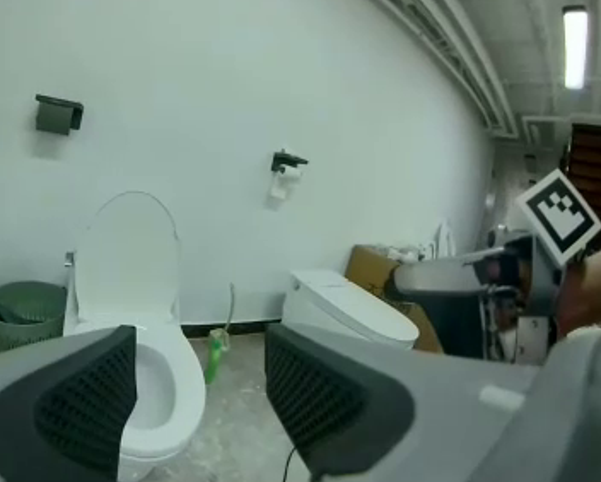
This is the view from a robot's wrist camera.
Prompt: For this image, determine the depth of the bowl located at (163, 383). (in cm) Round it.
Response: 64 cm

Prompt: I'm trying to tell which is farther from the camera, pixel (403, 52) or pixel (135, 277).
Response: pixel (403, 52)

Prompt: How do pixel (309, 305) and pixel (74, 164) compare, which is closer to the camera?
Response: pixel (74, 164)

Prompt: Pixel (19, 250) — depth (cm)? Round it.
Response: 65 cm

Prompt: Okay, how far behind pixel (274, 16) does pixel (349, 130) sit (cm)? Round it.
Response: 59 cm

